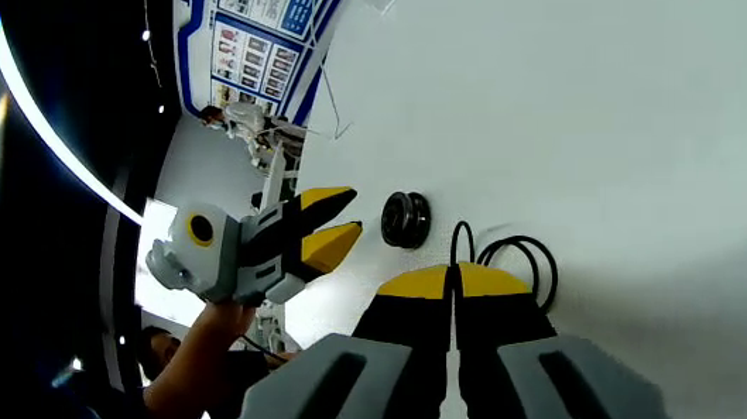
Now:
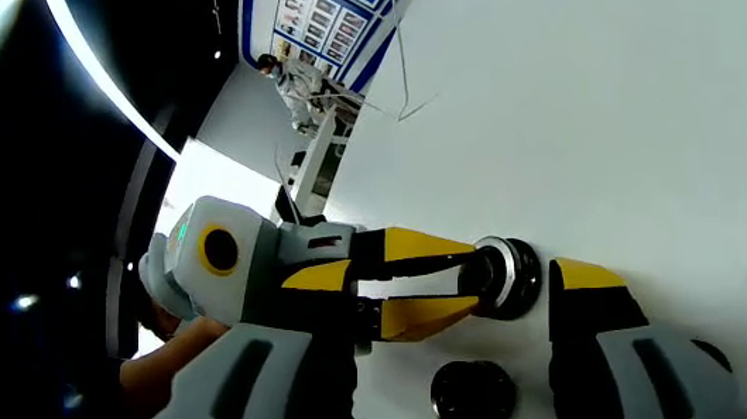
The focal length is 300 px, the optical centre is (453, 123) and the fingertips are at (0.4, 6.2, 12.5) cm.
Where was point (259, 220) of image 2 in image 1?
[224, 214]
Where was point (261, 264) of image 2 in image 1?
[231, 240]
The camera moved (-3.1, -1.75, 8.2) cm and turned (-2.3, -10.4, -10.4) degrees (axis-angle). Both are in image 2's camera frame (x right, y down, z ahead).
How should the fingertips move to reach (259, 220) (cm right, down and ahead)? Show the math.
Same point in image 1: (224, 214)
Lens distortion: too large to triangulate
Estimated depth ≈ 14.5 cm
Right of the camera ≈ -11.6 cm
Down from the camera ≈ 5.8 cm
Offset = (right, down, depth) - fingertips = (-11.6, 5.8, 14.5) - (0.4, 6.2, 12.5) = (-12.0, -0.4, 2.0) cm
Is that point where the fingertips would close? no
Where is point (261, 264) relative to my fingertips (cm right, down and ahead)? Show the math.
Same point in image 1: (231, 240)
Lens distortion: too large to triangulate
Estimated depth ≈ 13.6 cm
Right of the camera ≈ -11.3 cm
Down from the camera ≈ 8.3 cm
Offset = (right, down, depth) - fingertips = (-11.3, 8.3, 13.6) - (0.4, 6.2, 12.5) = (-11.7, 2.1, 1.1) cm
Is that point where the fingertips would close? no
